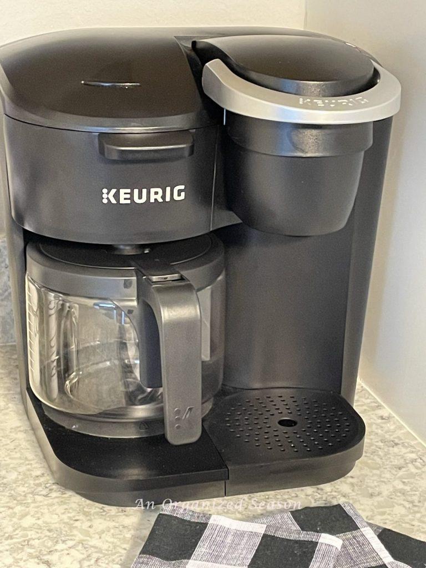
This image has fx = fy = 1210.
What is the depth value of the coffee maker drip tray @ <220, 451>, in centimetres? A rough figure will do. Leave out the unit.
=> 98
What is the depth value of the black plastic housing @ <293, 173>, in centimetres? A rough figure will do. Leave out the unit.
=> 87
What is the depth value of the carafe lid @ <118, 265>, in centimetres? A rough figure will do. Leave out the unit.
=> 93
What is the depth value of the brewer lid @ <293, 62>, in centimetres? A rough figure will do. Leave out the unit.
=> 89
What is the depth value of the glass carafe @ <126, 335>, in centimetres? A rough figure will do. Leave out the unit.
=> 98
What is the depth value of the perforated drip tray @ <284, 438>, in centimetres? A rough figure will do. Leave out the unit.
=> 100
